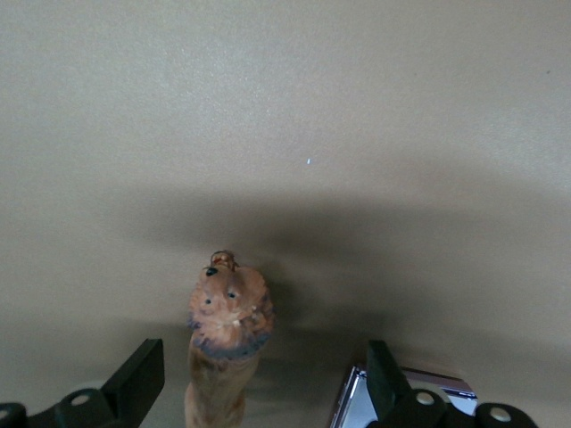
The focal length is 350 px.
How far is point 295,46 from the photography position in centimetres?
16.7

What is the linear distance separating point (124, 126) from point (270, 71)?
0.077 m

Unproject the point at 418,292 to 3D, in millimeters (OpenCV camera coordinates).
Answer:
(74, 42, 195)

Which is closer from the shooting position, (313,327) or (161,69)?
(161,69)

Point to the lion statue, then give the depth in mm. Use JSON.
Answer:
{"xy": [227, 331], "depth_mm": 118}

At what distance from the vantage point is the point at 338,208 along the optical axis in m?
0.183

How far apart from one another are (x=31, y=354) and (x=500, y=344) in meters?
0.268

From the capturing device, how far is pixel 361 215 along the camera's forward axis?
18.5 centimetres

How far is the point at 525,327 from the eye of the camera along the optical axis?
204mm

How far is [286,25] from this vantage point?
16.5 centimetres

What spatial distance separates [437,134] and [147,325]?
18.6 centimetres

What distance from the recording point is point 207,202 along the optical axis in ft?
0.587

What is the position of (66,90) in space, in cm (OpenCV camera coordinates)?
(-10.7, -6.1, 16.5)

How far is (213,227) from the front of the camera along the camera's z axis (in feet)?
0.595

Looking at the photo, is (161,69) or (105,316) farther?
(105,316)

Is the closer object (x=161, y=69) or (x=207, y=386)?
(x=207, y=386)

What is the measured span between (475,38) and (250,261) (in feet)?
0.529

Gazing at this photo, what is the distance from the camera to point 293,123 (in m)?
0.174
